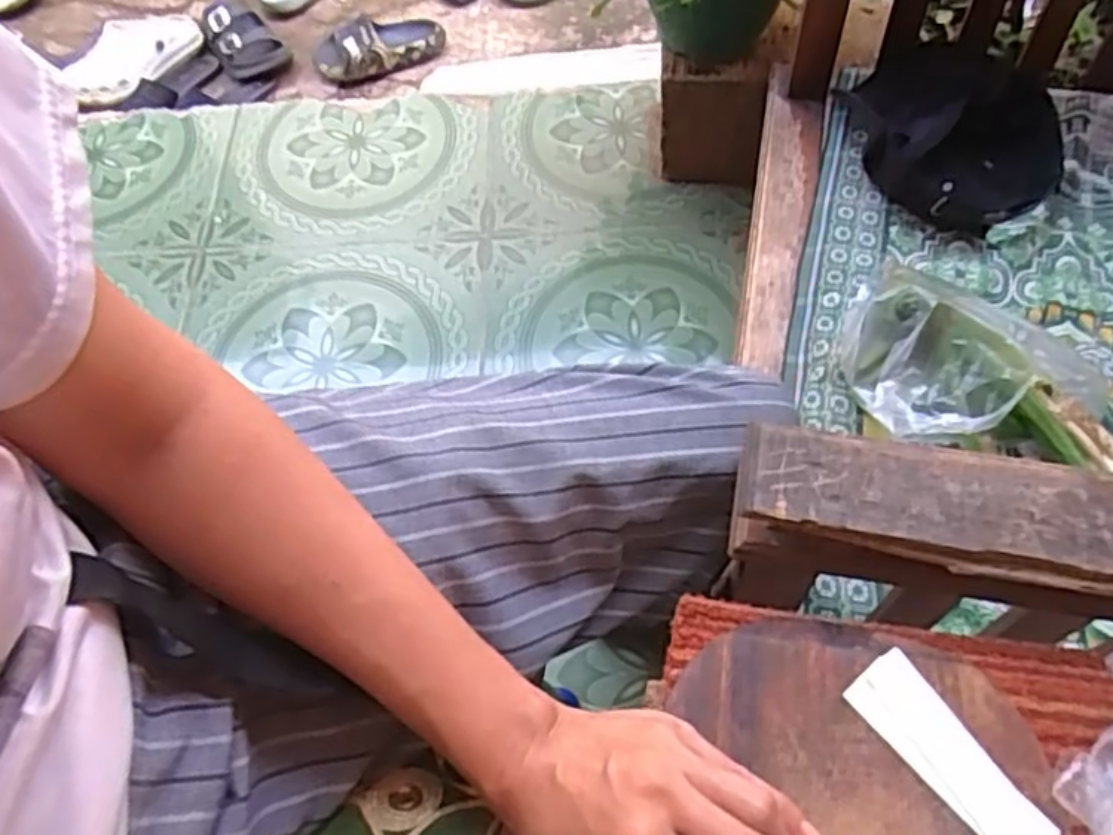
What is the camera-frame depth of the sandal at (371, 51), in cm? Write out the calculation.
Edges: (314, 64), (443, 29)
Physical size parallel to the image plane ≈ 24.3 cm
Apparent size = √((443 - 314)² + (64 - 29)²) = 134 px
Focal length ≈ 880 px
Depth = focal length · physical size / apparent size = 880 · 24.3 / 134 = 159.6 cm
